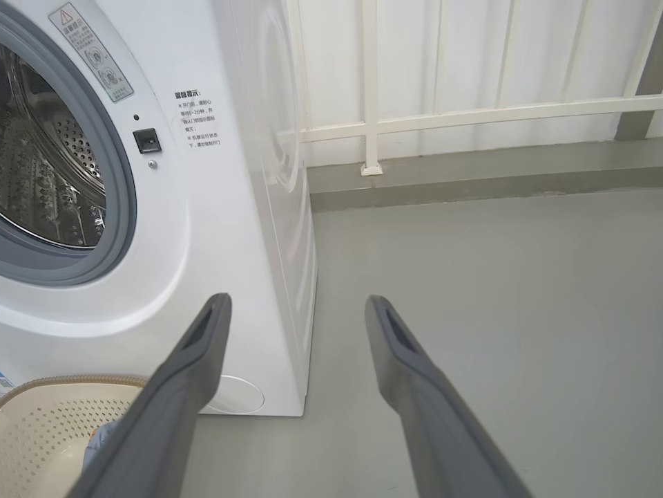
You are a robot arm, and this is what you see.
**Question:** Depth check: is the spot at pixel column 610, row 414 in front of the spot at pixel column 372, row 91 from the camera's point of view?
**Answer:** yes

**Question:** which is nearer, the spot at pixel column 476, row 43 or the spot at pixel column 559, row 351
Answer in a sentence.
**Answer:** That's the spot at pixel column 559, row 351.

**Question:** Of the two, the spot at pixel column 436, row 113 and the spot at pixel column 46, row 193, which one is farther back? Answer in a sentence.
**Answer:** The spot at pixel column 436, row 113 is deeper.

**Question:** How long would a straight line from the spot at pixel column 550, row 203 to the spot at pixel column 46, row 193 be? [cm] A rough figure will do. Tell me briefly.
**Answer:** Roughly 117 cm.

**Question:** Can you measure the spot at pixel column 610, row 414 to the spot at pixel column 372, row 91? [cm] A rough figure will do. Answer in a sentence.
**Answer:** It comes to 85 cm.

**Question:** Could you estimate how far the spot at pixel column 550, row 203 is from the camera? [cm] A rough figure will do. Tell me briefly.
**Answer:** About 97 cm from the camera.

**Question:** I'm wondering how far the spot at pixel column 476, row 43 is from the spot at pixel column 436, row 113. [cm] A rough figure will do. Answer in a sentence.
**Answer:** It's about 19 cm.

